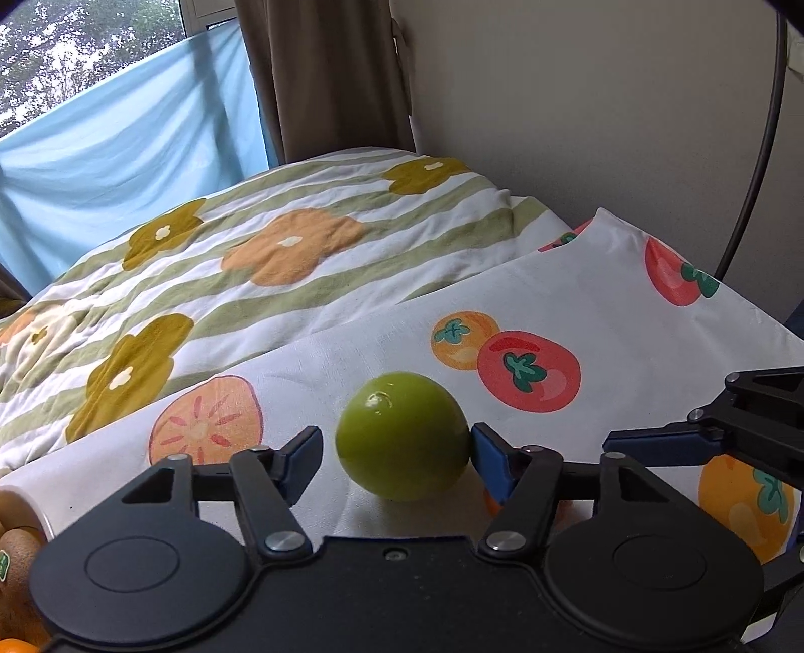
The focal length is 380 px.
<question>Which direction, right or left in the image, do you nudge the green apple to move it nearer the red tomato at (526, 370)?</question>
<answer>Right.</answer>
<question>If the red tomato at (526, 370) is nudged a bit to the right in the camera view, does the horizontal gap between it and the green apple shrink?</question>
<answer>No.</answer>
